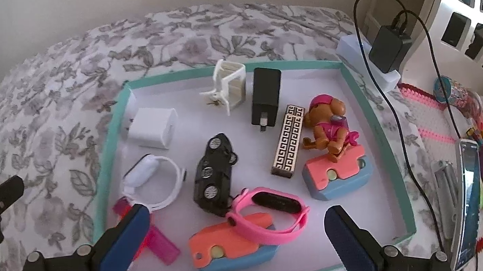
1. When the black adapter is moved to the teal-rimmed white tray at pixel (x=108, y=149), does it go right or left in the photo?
left
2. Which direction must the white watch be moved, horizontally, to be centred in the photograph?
right
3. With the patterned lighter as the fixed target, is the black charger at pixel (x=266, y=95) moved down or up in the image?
down
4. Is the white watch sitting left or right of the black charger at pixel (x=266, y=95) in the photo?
left
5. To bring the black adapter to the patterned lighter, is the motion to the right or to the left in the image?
left
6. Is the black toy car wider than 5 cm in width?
No.
